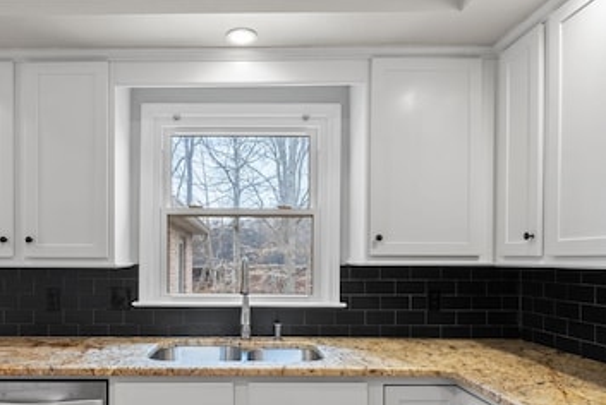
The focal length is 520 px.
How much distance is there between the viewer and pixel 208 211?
2735mm

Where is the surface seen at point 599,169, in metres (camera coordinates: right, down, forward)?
(0.91, -0.09, 1.75)

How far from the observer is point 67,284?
8.27ft

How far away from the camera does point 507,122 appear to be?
236 cm

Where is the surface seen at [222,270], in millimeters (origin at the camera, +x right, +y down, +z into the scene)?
(-437, 365, 2736)

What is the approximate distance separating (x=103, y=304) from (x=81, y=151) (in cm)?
79

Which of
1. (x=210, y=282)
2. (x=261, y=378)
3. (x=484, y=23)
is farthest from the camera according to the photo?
(x=210, y=282)

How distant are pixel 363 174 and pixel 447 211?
0.41 meters

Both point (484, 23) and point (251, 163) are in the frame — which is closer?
point (484, 23)

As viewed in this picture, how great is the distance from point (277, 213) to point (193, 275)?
555 mm

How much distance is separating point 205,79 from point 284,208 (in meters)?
0.78

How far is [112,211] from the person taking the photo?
2.29 meters

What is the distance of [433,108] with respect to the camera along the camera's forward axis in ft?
8.08

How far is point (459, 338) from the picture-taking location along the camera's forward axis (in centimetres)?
269

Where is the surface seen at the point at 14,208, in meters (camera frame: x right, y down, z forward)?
(-1.31, 0.03, 2.24)

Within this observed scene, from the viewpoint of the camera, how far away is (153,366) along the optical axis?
1873 millimetres

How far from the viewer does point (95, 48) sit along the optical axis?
2.37m

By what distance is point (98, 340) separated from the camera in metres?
2.40

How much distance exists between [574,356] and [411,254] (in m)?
0.78

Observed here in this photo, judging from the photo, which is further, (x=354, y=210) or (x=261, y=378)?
(x=354, y=210)

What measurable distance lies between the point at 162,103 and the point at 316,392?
1.67m

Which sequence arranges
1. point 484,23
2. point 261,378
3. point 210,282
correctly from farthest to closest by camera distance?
point 210,282, point 484,23, point 261,378

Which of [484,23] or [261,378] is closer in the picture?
[261,378]
